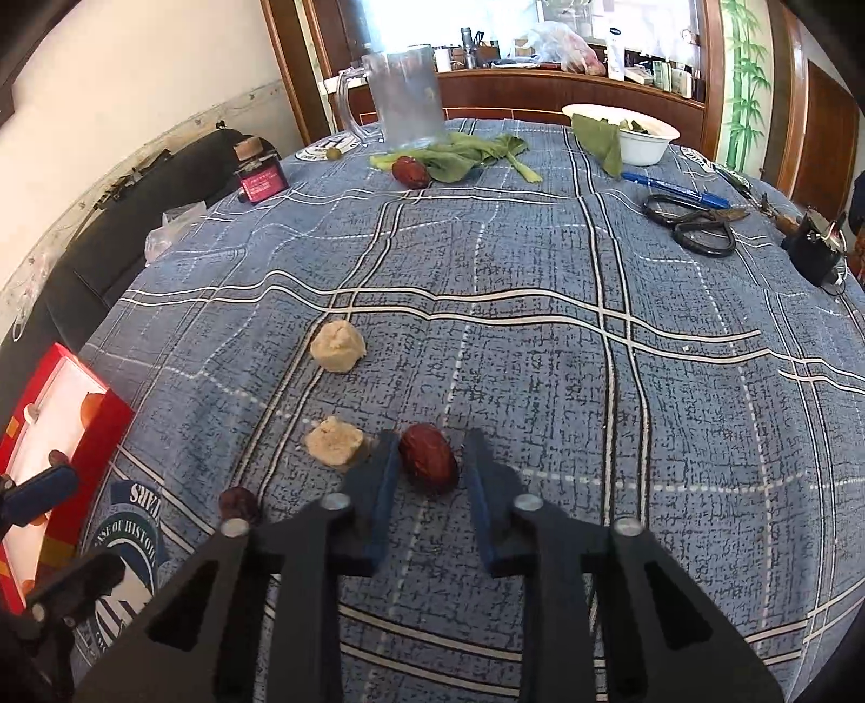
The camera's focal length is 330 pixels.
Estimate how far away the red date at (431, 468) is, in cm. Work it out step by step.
Real span ≈ 2.8 cm
Opposite edges: (416, 423), (441, 495)
Apparent span = √((441 - 416)² + (495 - 423)²) = 76 px
Depth = focal length · real span / apparent span = 330 · 2.8 / 76 = 12.2 cm
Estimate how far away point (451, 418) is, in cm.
13.4
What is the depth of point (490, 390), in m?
0.139
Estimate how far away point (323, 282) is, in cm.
20.7
